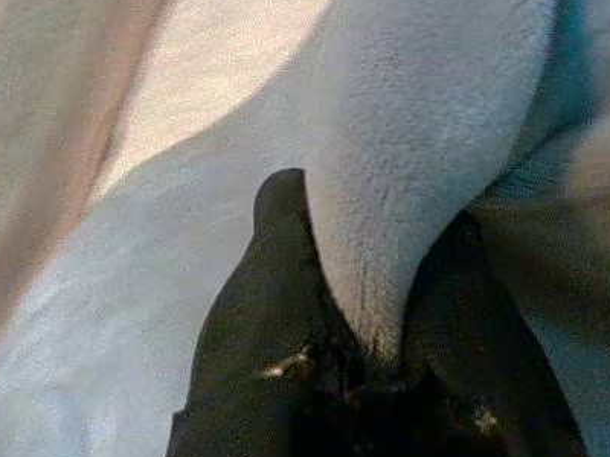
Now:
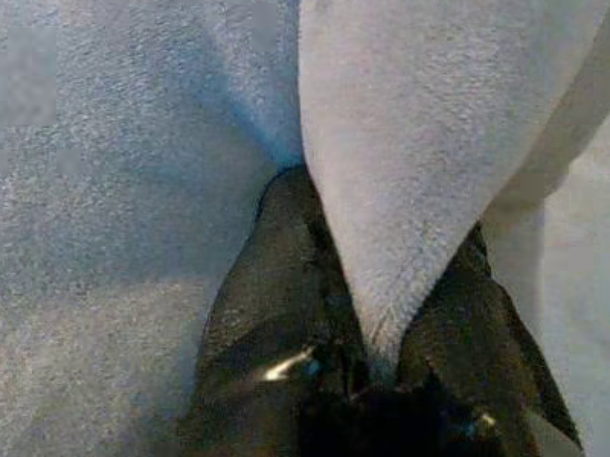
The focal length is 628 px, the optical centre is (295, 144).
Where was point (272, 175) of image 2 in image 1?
moved
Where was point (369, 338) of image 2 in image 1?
moved
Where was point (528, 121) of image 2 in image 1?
moved
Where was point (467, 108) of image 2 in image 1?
moved
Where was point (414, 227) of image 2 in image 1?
moved
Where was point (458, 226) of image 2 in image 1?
moved
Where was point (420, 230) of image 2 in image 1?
moved
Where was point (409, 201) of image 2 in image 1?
moved
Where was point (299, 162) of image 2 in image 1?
moved
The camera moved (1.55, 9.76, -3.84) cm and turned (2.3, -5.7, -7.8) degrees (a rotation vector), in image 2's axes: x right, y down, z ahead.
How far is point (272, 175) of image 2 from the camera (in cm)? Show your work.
Same point in image 1: it moved, so can't triangulate
Depth by eye ≈ 8.8 cm
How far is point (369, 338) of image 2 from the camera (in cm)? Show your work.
Same point in image 1: it moved, so can't triangulate
Depth by eye ≈ 6.3 cm
